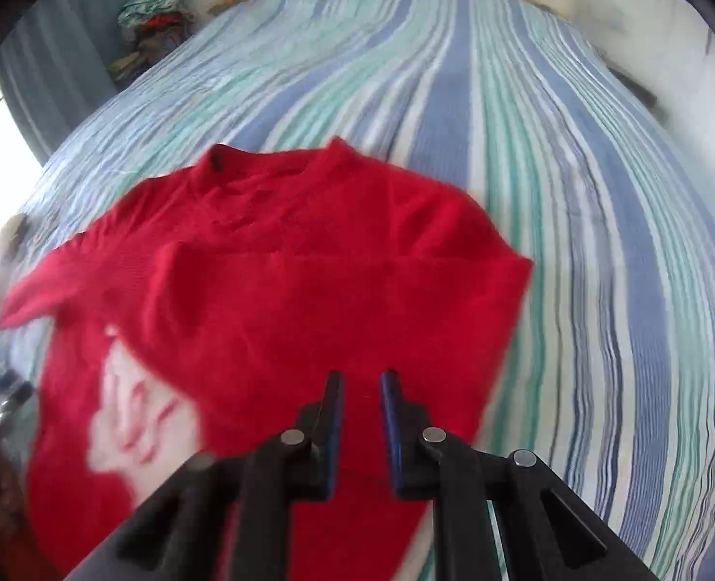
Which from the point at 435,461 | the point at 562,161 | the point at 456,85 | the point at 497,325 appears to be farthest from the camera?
the point at 456,85

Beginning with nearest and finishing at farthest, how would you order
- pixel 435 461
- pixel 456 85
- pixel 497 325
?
pixel 435 461 → pixel 497 325 → pixel 456 85

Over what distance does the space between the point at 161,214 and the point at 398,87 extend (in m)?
0.296

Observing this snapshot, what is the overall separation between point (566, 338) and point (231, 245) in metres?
0.232

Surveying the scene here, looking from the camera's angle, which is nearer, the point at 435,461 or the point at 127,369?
the point at 435,461

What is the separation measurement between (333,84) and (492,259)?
315 millimetres

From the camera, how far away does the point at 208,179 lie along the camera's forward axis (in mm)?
235

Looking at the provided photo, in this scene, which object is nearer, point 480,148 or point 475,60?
point 480,148

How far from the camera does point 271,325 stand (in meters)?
0.159

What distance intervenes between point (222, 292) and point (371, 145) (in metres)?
0.170

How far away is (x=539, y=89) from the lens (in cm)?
31.4

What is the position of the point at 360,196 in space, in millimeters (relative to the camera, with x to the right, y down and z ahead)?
(2, -66, 201)

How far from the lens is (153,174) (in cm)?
27.3

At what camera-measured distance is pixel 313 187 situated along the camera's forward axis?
211 mm

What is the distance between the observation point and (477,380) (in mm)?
136

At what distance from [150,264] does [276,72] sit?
1.300 ft

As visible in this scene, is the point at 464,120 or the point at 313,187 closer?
the point at 313,187

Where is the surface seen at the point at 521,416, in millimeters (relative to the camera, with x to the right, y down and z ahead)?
(86, 65, 128)

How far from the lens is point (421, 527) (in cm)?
10.7

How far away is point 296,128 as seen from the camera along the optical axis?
0.871ft

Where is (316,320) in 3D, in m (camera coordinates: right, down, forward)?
(-0.022, 0.016, 0.159)

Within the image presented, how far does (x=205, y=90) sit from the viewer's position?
15.91 inches

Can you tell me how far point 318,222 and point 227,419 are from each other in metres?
0.137
